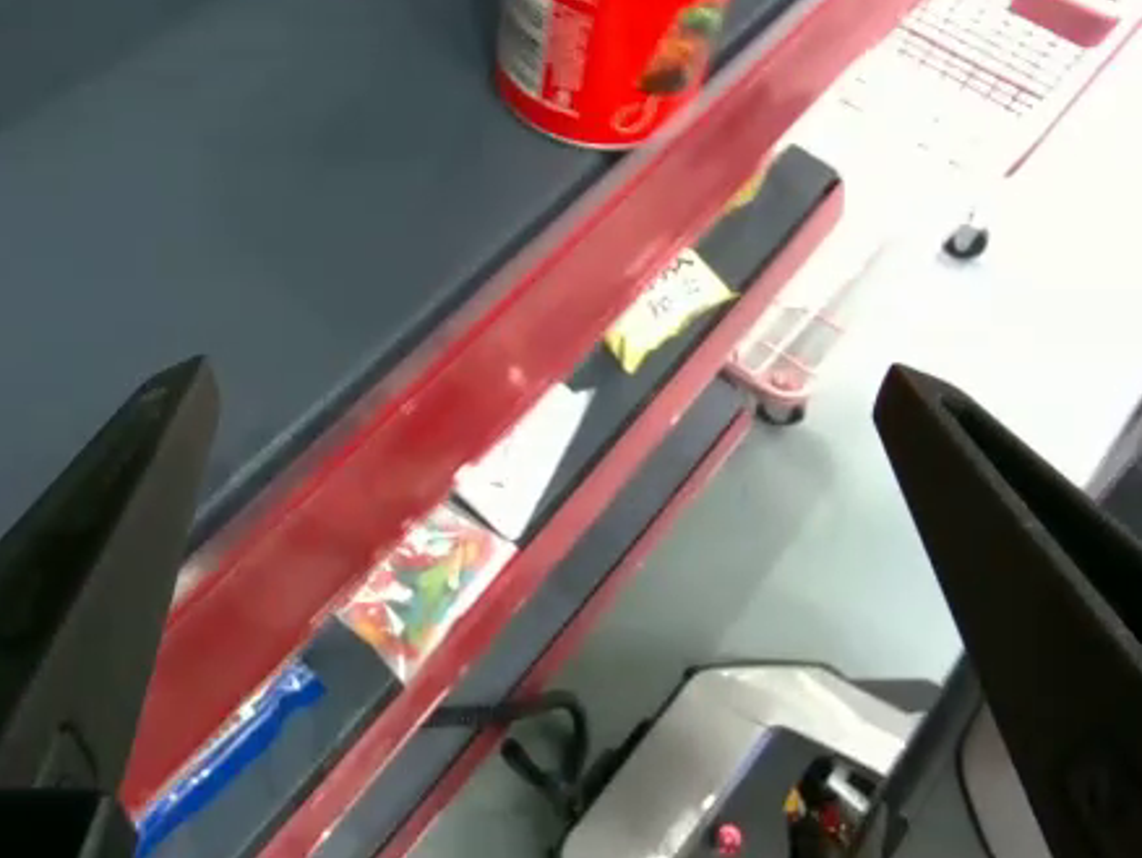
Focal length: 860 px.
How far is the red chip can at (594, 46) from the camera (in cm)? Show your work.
Physical size ≈ 6.2 cm
Edge pixels: (499, 46), (713, 46)
Size in the image = 713 - 499 = 214 px
Distance from the camera = focal length · physical size / size in the image = 860 · 6.2 / 214 = 24.9 cm
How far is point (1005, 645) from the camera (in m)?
0.099
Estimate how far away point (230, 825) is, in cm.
52.9
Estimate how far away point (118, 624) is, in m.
0.093
